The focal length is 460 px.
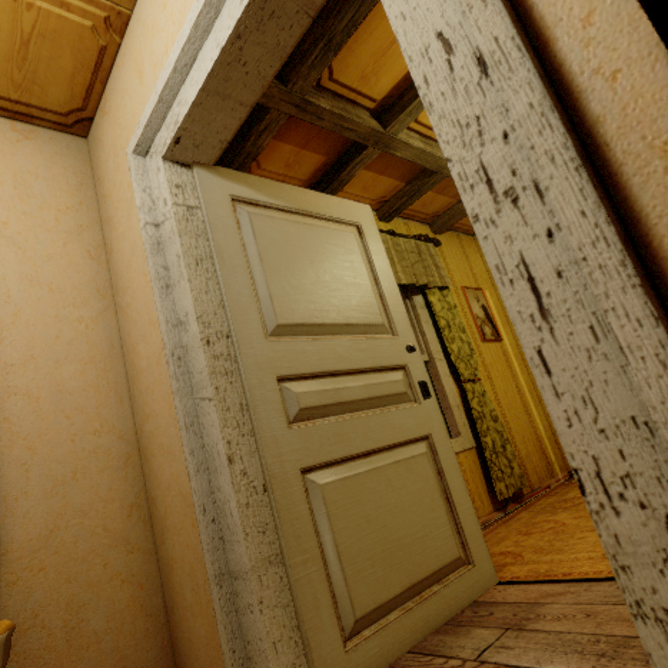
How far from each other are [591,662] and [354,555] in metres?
0.78

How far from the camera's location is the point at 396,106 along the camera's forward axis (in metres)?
3.12

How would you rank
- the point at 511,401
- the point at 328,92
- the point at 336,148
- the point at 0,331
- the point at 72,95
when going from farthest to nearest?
the point at 511,401
the point at 336,148
the point at 328,92
the point at 72,95
the point at 0,331

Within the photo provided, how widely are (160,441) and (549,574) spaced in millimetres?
1873

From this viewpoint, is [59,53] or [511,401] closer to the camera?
[59,53]

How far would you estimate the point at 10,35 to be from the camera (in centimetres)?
206

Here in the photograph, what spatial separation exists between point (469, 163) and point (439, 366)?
3.31 meters

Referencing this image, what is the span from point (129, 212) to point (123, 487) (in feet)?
4.26

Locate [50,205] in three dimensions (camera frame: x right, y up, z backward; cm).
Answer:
(-148, 67, -239)

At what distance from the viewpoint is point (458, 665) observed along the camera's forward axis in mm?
1526

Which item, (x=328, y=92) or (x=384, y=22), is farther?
(x=328, y=92)

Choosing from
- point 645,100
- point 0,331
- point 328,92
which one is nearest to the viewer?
point 645,100

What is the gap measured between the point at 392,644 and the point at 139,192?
205 centimetres

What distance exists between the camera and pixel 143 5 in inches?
80.0

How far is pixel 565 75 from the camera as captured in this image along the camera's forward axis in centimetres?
76

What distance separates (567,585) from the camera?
6.41 feet

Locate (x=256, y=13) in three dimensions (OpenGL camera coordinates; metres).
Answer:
(-0.24, 1.00, -1.46)

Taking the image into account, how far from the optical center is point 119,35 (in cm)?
220

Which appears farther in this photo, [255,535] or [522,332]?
[255,535]

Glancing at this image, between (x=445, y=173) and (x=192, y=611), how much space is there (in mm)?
3586

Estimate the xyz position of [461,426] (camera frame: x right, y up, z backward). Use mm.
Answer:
(1085, -803, -3907)

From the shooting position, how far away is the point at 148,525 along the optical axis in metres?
2.07

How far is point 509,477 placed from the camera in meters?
3.93
